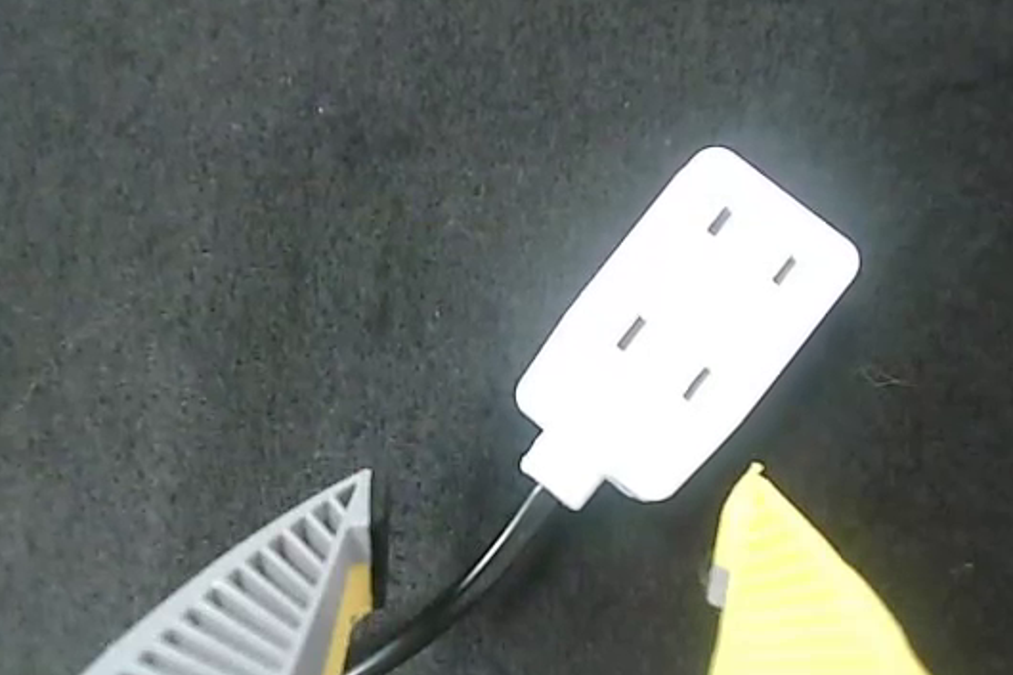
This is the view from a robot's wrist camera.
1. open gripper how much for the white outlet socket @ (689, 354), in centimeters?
3 centimeters.
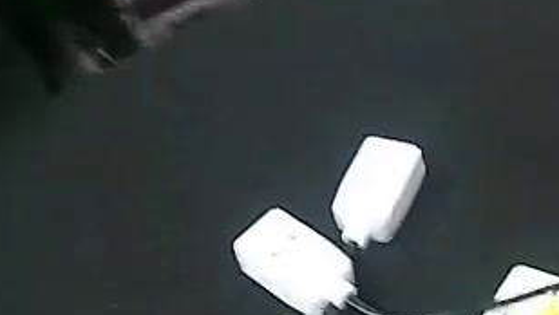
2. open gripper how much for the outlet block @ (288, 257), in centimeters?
3 centimeters.
